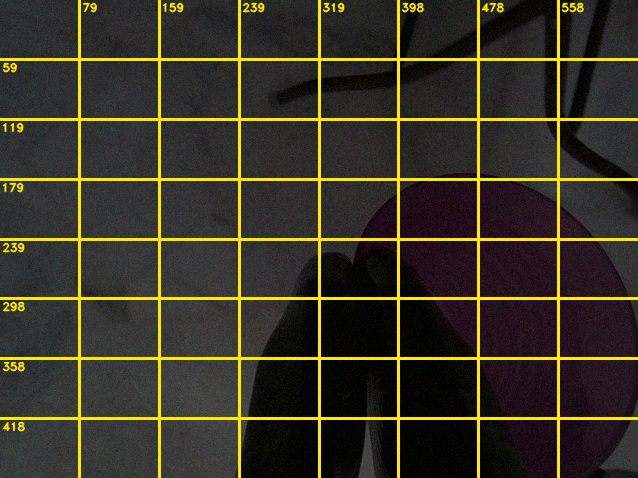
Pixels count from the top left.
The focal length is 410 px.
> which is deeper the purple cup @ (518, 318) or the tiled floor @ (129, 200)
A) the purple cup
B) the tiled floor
B
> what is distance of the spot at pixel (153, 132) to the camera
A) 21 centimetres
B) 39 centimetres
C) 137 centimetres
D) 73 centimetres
D
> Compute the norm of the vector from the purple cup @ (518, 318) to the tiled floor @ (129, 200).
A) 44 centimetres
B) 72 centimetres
B
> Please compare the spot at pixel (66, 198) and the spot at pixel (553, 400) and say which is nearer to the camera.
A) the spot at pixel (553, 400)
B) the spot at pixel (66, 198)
A
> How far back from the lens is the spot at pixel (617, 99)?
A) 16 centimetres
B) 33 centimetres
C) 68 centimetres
C
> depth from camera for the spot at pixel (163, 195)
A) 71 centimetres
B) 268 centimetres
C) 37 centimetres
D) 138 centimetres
A
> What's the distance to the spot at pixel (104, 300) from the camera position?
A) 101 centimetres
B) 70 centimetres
B
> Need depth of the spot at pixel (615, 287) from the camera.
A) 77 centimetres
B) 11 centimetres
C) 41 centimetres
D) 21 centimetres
B
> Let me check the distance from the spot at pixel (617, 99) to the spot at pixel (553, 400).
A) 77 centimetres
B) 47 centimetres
A
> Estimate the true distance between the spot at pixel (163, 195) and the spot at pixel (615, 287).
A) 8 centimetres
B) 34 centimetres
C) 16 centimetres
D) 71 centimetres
D
